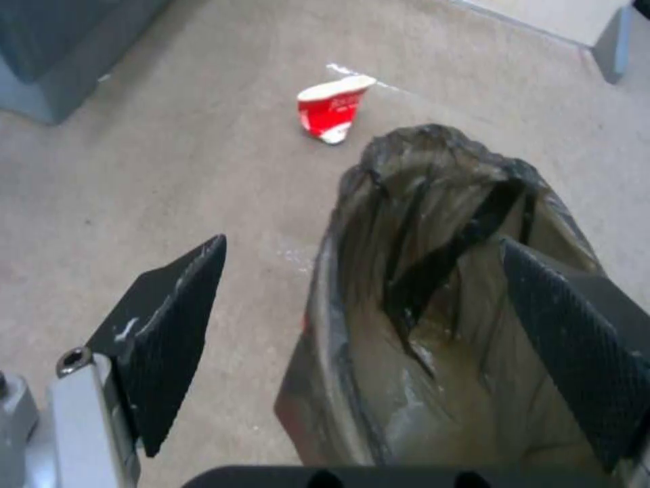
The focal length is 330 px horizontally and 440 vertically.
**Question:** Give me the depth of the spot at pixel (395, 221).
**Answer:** 329 millimetres

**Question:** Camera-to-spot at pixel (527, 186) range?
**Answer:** 294 millimetres

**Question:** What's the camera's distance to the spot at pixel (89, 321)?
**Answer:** 428 millimetres

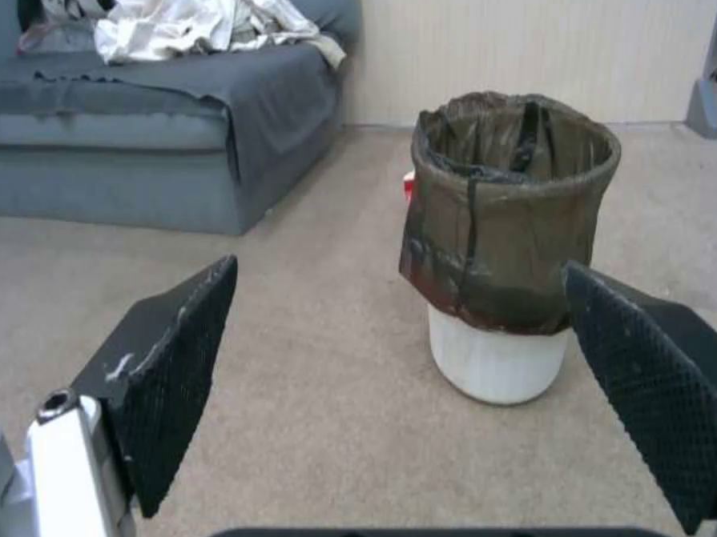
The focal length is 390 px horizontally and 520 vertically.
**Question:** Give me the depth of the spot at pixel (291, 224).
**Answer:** 985 millimetres

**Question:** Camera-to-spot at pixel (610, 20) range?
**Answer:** 1268 millimetres

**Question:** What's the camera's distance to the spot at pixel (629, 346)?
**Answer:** 93 millimetres

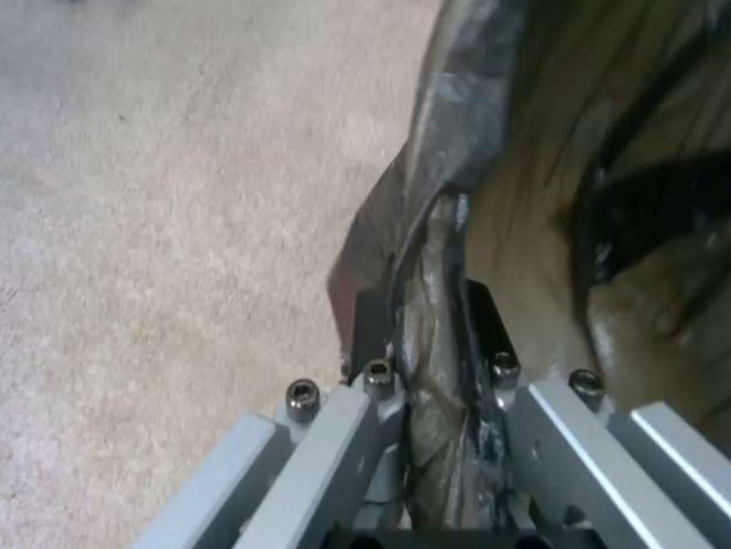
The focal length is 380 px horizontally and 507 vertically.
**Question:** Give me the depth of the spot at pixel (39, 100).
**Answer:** 428 millimetres

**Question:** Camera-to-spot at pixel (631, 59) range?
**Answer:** 219 millimetres

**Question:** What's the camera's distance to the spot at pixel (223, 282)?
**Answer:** 360 millimetres

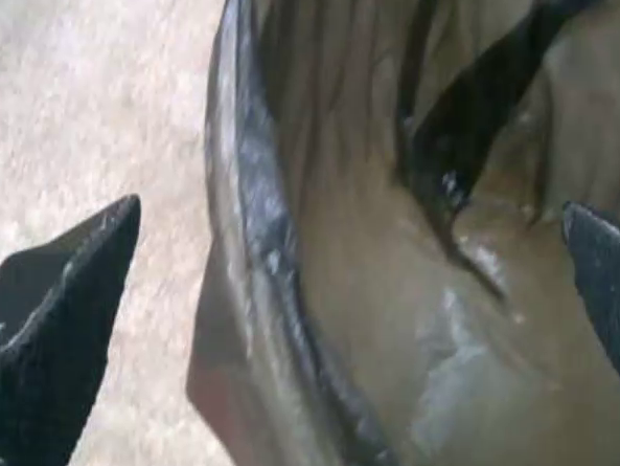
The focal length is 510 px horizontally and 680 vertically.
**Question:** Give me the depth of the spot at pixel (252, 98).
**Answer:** 132 millimetres

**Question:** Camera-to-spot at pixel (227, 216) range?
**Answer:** 128 millimetres

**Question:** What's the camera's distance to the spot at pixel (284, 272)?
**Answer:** 122 millimetres

